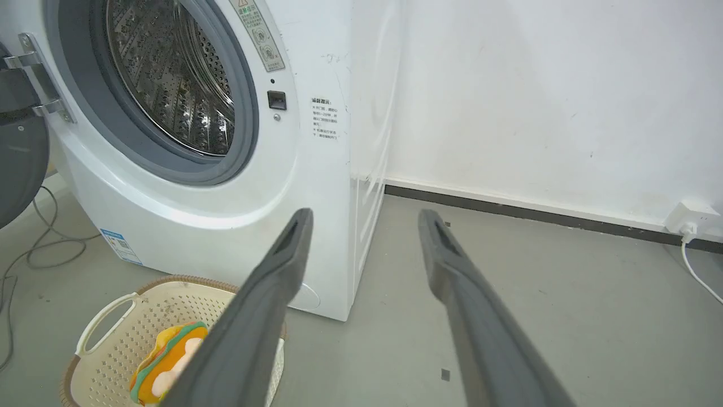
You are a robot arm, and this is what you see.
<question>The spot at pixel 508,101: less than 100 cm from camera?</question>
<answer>Yes</answer>
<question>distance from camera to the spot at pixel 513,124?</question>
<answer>76.2 cm from the camera.</answer>
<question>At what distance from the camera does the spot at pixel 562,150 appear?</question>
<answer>Depth: 76.8 cm.</answer>
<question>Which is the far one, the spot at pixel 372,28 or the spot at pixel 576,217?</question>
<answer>The spot at pixel 576,217 is further.</answer>
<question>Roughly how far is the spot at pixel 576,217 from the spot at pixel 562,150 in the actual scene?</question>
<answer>The distance is about 24.9 cm.</answer>
